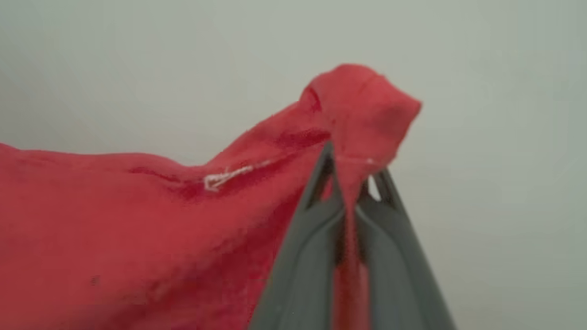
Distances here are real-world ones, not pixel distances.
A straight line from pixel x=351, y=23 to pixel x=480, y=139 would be fifteen centimetres long.
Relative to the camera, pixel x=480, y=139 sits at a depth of thirty-two centimetres.
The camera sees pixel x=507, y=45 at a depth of twenty-nine centimetres.
